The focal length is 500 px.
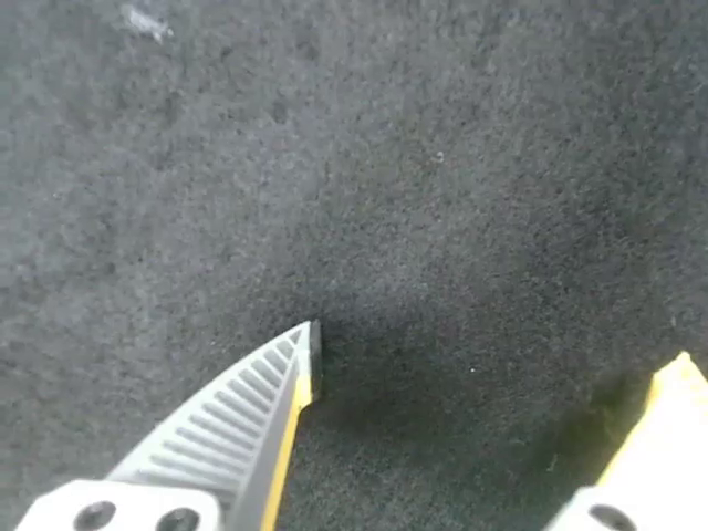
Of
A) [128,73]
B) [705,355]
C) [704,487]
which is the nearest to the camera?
[704,487]

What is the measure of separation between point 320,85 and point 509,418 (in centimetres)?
9.2

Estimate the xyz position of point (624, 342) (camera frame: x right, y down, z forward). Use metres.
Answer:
(0.069, 0.020, 0.124)

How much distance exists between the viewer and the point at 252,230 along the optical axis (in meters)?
0.112

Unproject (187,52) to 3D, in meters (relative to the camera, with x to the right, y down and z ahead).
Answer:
(-0.032, -0.043, 0.104)

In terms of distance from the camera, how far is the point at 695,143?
0.114 m

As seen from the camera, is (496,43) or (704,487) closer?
(704,487)

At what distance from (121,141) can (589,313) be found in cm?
11.4

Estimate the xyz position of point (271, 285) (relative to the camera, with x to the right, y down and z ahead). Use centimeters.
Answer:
(-1.6, 0.6, 11.6)

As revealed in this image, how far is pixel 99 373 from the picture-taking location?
0.118 m

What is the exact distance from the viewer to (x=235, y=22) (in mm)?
103

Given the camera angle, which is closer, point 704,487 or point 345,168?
point 704,487

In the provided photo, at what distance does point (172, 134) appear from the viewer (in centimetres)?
10.7

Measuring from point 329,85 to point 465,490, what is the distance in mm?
105

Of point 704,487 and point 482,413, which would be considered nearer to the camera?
point 704,487

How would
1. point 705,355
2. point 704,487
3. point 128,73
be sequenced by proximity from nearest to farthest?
point 704,487, point 128,73, point 705,355

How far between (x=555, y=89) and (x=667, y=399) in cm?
6.7

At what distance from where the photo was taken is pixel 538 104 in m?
0.110

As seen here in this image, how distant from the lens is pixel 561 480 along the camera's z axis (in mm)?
132

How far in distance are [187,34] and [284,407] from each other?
77 mm

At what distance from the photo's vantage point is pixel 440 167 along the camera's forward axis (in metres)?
0.112

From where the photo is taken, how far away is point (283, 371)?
0.346 feet

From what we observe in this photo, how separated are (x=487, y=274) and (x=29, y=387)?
11.0 cm
